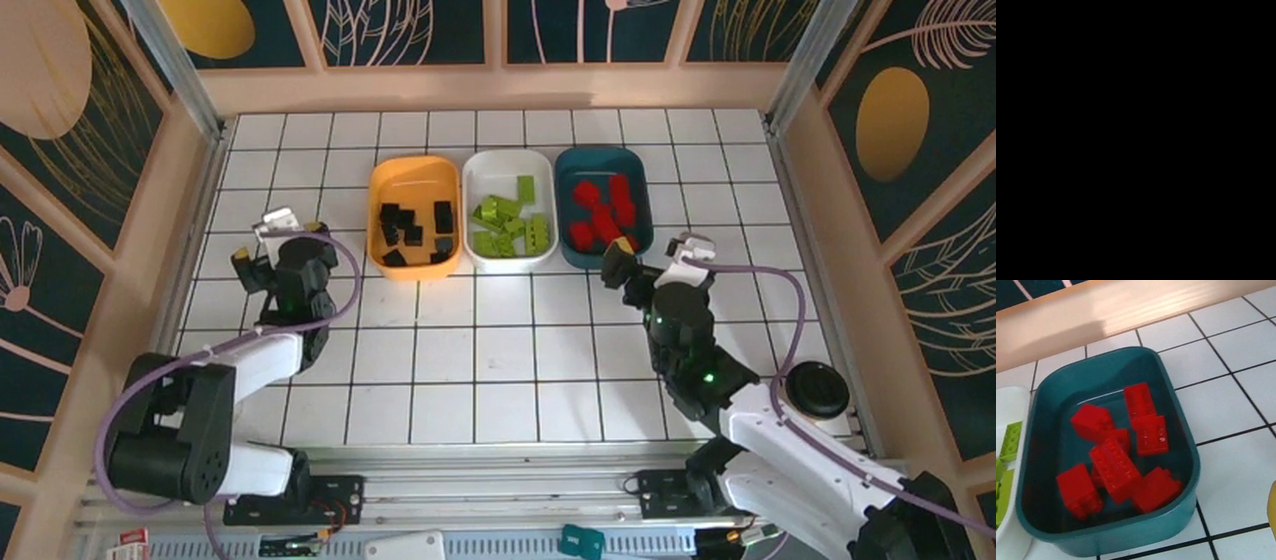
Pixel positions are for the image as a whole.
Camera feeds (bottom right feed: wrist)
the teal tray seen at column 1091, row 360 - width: 16.3 cm
